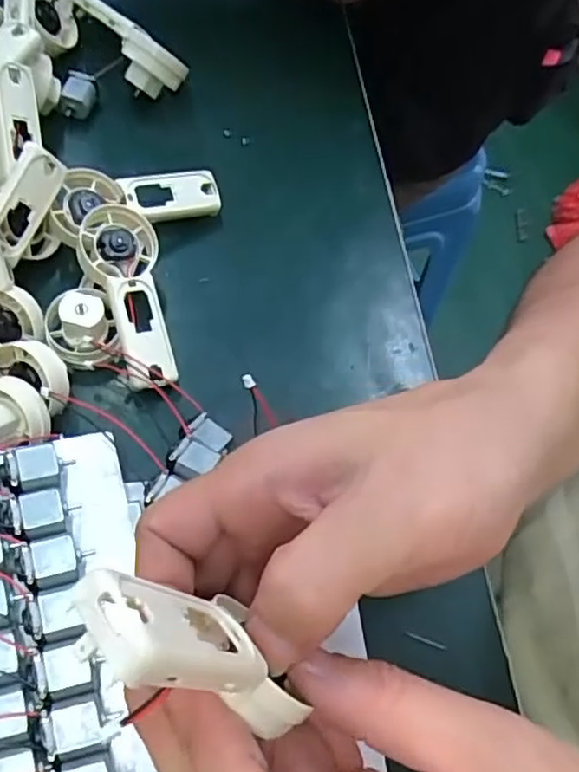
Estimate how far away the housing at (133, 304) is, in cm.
32.1
